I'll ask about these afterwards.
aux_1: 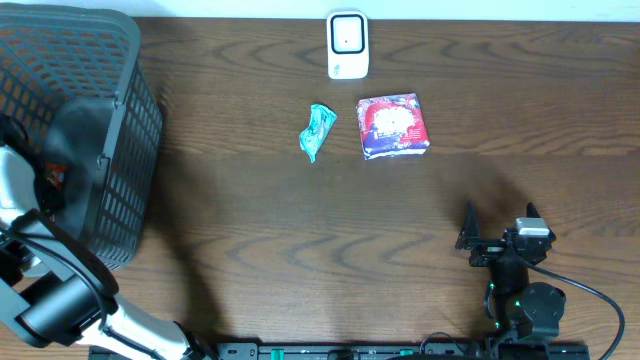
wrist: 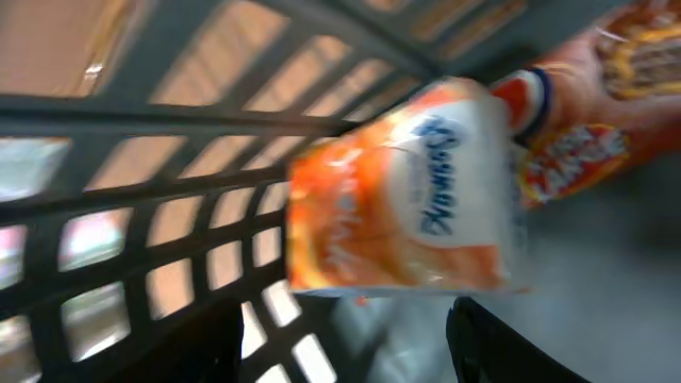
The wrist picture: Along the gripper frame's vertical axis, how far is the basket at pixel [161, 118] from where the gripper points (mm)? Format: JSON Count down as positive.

{"down_mm": -54}

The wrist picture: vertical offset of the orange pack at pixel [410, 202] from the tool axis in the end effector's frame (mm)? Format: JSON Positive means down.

{"down_mm": -31}

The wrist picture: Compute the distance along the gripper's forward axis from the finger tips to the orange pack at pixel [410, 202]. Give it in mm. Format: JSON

{"answer_mm": 7}

